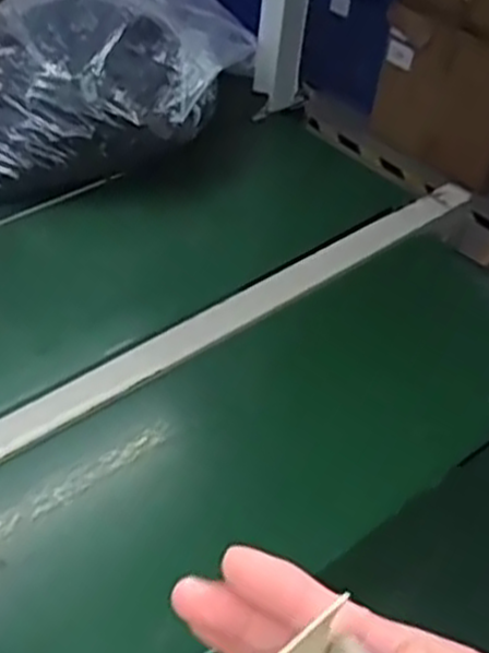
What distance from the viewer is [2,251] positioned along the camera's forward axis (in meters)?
0.89

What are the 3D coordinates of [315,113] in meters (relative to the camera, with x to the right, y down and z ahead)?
(0.187, -0.564, 2.241)

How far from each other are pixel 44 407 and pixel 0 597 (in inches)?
6.70

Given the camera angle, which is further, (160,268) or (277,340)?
(160,268)

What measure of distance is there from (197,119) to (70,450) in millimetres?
433

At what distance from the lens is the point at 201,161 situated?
116.6 cm

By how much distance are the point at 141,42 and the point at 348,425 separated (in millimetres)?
497

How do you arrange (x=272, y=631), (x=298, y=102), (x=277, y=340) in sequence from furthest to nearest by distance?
(x=298, y=102)
(x=277, y=340)
(x=272, y=631)

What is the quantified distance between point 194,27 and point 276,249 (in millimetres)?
359

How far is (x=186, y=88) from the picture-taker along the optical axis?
0.95m

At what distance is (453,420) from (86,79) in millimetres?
524

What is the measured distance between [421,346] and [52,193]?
1.446 feet

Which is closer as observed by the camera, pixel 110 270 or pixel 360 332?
pixel 360 332

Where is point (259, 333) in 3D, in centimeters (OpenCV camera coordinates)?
(1.4, 0.7, 79.7)

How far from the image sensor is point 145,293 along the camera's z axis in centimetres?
97.8

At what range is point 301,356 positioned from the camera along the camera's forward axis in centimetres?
80.5

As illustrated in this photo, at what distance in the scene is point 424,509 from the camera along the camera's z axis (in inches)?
30.06

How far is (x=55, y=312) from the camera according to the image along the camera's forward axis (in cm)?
89.8

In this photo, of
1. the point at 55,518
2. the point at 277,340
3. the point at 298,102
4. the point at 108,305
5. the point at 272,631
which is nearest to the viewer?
the point at 272,631

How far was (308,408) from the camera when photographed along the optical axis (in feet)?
2.65

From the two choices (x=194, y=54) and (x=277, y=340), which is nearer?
(x=277, y=340)

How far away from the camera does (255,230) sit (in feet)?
4.02

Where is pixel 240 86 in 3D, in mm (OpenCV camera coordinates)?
(-6, -317, 1115)
